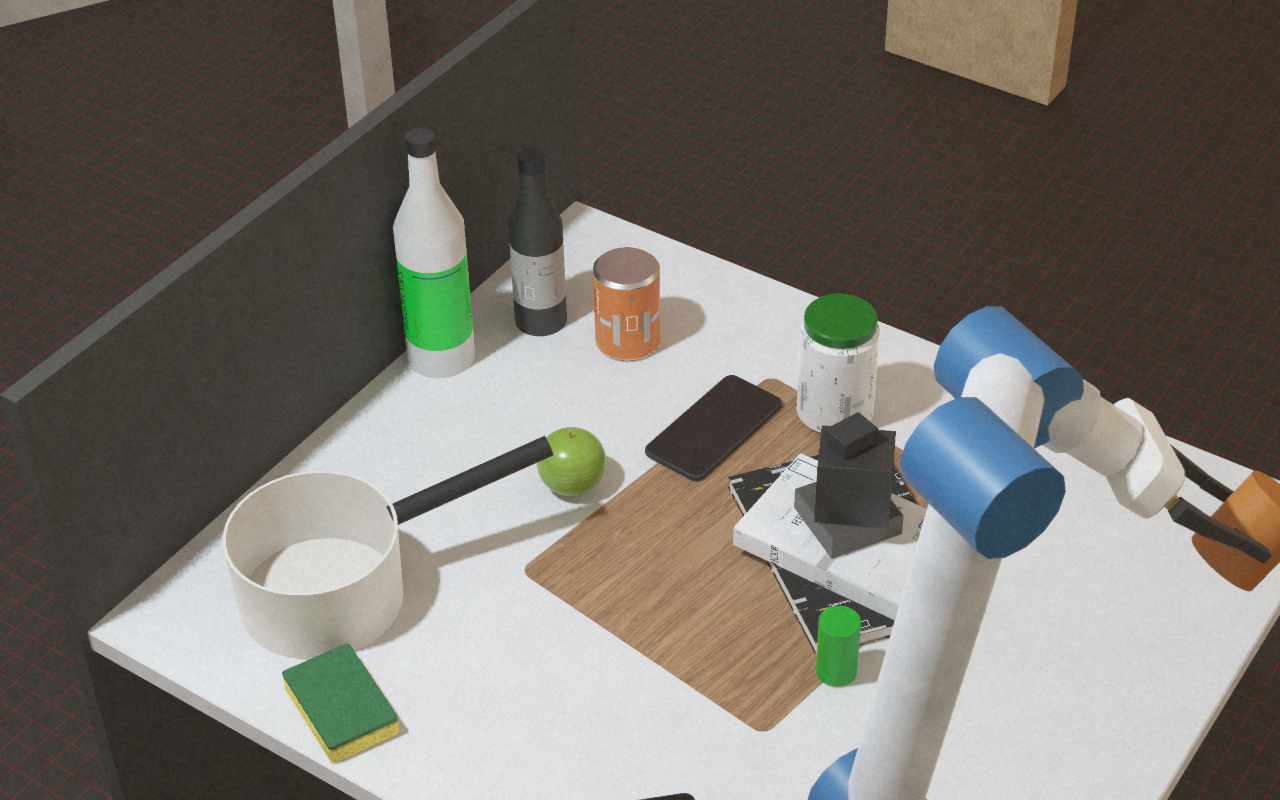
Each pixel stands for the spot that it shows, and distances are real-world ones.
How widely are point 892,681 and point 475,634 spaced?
61.0cm

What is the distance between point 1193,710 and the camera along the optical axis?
6.830 feet

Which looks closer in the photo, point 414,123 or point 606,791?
point 606,791

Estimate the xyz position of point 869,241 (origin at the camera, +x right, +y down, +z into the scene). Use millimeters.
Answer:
(434, -300, 4155)

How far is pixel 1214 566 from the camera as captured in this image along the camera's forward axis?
181.4cm

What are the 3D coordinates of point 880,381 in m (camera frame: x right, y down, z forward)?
(0.267, -0.021, 2.436)

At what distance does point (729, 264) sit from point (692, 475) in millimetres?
371

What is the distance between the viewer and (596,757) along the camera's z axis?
2.049 metres

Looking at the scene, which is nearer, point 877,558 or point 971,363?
point 971,363

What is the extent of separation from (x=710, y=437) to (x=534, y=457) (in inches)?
9.84

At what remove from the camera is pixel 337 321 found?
234.7 cm

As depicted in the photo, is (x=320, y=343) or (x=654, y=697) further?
(x=320, y=343)

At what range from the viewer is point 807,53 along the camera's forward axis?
15.207 feet

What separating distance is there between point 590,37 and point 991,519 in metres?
3.296

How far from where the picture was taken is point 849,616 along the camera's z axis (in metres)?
2.078

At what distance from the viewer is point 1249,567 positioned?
180.7cm

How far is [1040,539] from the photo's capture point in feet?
7.388
